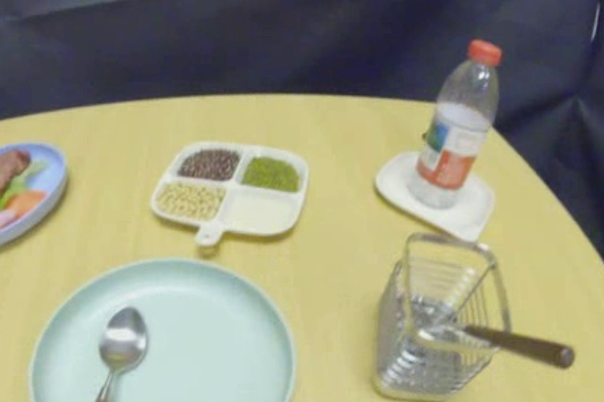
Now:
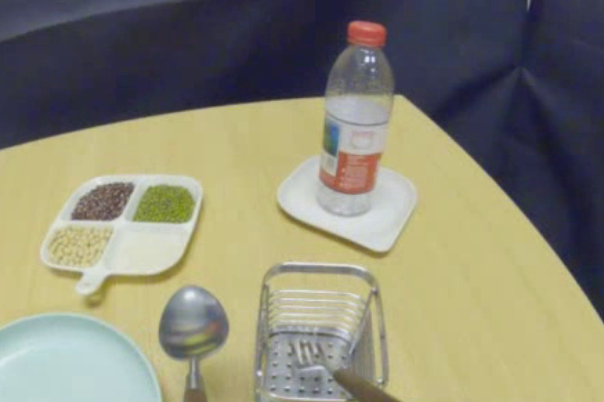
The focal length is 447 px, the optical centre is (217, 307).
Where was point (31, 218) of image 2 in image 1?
[131, 172]
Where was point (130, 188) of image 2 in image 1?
[236, 156]
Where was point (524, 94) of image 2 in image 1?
[576, 122]
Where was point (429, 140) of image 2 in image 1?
[500, 152]
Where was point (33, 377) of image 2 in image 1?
[151, 319]
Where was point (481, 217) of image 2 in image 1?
[543, 223]
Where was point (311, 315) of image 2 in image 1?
[434, 283]
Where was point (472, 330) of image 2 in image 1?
[540, 314]
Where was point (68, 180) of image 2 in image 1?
[167, 141]
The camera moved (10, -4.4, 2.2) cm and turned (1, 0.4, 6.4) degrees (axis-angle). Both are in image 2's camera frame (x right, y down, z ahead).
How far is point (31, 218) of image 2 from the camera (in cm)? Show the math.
In image 1: (131, 172)
Lens distortion: too large to triangulate
Depth ~ 51.1 cm
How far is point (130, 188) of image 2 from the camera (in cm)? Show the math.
In image 1: (236, 156)
Lens distortion: too large to triangulate
Depth ~ 50.5 cm
